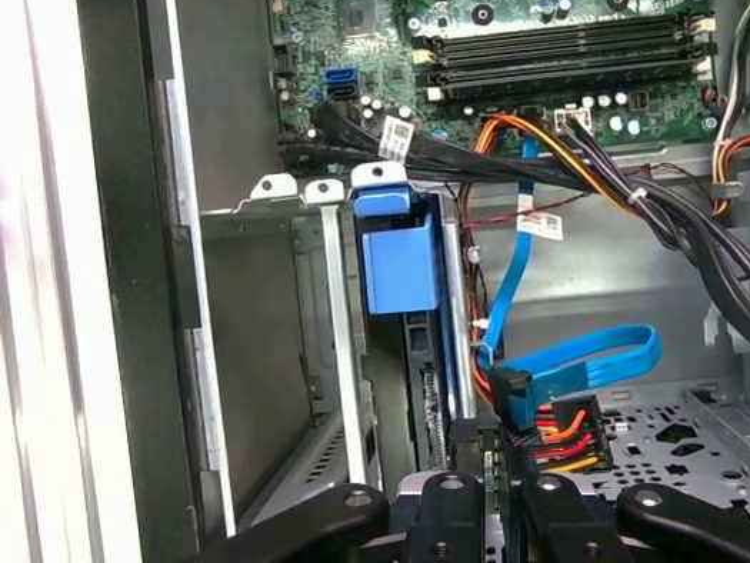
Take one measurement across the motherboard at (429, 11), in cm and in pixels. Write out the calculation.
Real size: about 24.6 cm
Edges: (269, 11), (709, 11)
Apparent size = 709 - 269 = 440 px
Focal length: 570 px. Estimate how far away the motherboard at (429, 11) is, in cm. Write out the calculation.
Depth = focal length * real size / apparent size = 570 * 24.6 / 440 = 31.9 cm
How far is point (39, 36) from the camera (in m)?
0.350
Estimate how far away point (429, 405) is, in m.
0.188
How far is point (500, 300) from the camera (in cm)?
27.2
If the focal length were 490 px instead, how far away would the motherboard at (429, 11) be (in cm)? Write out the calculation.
Depth = focal length * real size / apparent size = 490 * 24.6 / 440 = 27.4 cm
